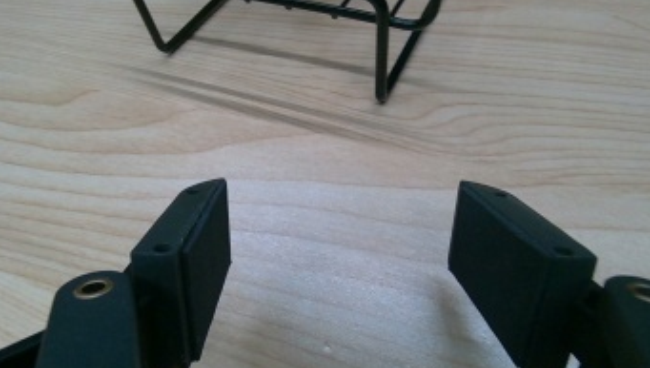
Prompt: The point at (48, 4) closer than the point at (460, 90)? (Y/N)
Response: N

Prompt: How far from the camera would you say the point at (279, 269) is?
Response: I'd say 12.4 cm.

Prompt: Along the viewing direction, how far away is the point at (382, 103)?
Response: Looks like 16.2 cm.

Prompt: The point at (641, 182) — depth?
Response: I'd estimate 13.1 cm.

Prompt: The point at (393, 349) vs the point at (372, 46), which is nearer the lens?
Response: I'd say the point at (393, 349).

